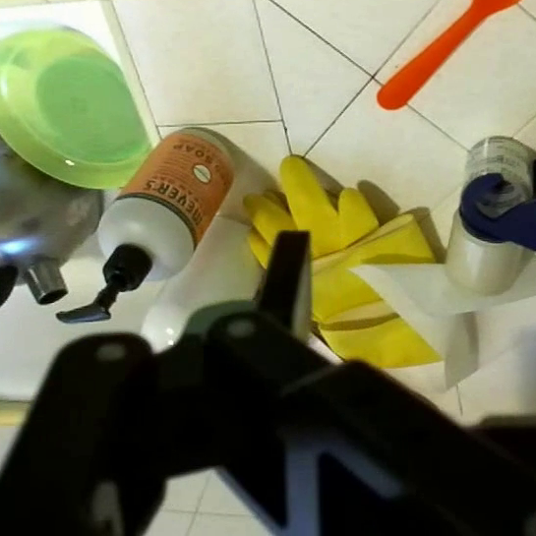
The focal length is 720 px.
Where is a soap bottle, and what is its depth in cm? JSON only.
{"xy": [157, 217], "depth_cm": 48.7}
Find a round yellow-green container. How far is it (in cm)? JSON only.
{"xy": [52, 91], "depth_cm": 72.8}
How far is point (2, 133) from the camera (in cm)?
73.7
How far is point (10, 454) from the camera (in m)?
0.087
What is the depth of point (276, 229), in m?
0.571
